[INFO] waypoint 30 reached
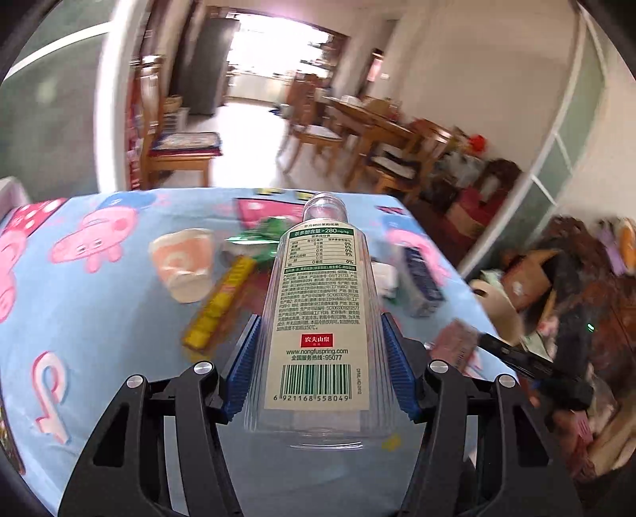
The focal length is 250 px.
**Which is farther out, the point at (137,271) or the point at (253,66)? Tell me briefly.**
I think the point at (253,66).

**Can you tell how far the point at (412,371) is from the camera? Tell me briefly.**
Approximately 0.08 m.

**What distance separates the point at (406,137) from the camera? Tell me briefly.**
The depth is 2.00 m.

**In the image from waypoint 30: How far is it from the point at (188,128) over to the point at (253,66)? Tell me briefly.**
~2.72 m

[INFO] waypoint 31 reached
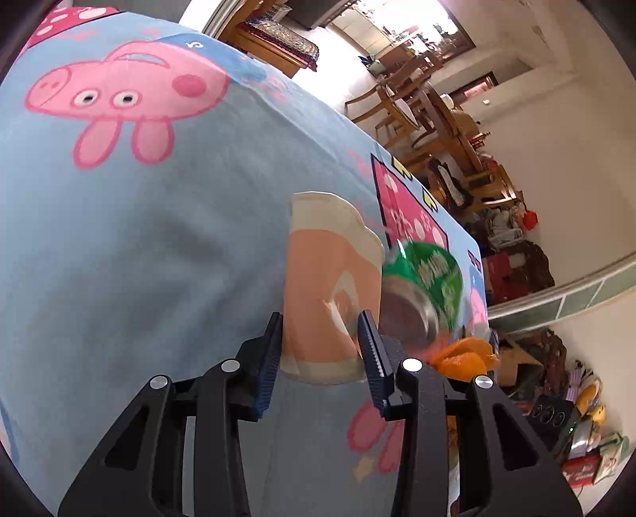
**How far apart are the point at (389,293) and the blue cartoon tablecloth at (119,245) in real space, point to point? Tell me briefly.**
Straight line: 0.17 m.

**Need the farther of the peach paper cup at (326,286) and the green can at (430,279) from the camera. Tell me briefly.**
The green can is deeper.

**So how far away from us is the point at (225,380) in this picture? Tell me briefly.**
Around 0.07 m.

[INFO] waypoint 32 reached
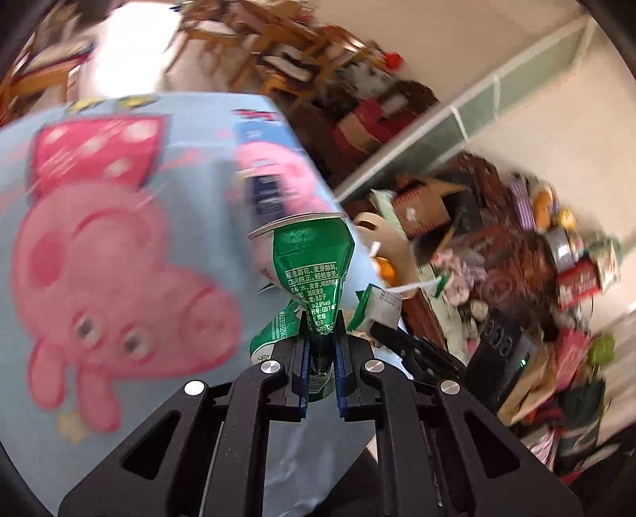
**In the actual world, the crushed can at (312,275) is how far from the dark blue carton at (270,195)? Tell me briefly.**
Approximately 0.17 m.

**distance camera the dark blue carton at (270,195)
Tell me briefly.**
About 0.25 m from the camera.

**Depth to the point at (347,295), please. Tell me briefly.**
Maybe 0.34 m.

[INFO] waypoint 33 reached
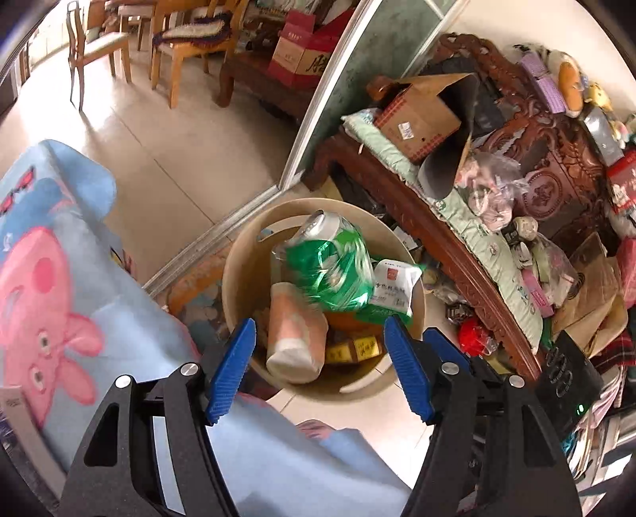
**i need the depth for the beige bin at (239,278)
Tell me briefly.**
Around 0.22 m.

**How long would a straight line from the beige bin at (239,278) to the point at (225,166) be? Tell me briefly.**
It comes to 1.03 m.

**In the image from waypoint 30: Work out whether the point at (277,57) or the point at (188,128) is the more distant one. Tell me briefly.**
It's the point at (277,57).

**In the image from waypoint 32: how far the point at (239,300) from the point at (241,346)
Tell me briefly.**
Straight line: 0.05 m.

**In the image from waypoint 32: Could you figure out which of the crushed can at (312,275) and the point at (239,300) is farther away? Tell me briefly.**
My answer is the point at (239,300).

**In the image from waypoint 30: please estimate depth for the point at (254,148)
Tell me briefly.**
Somewhere near 2.60 m.

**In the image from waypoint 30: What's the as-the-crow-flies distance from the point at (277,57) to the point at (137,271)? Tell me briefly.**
Straight line: 5.66 m.

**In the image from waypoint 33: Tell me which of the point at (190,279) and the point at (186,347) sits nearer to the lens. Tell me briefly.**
The point at (186,347) is in front.

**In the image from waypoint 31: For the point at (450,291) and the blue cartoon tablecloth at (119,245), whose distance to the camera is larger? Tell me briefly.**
The farther one is the point at (450,291).

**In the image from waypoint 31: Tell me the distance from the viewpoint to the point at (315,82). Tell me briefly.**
Maybe 1.85 m.

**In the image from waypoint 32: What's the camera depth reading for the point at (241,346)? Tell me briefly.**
About 0.21 m.

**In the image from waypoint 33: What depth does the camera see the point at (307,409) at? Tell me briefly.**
0.74 m.

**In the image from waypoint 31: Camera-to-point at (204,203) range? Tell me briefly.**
Close to 0.13 m.

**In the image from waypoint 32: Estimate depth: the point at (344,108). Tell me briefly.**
Looks like 1.53 m.

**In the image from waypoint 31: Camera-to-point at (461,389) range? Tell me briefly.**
Somewhere near 0.07 m.

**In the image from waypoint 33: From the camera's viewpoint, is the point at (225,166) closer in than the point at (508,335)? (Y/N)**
N

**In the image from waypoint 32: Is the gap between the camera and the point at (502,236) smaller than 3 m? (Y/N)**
Y

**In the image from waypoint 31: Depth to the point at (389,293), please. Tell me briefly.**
The point at (389,293) sits about 0.17 m away.

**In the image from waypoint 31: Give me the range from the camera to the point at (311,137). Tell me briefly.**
Its depth is about 0.22 m.

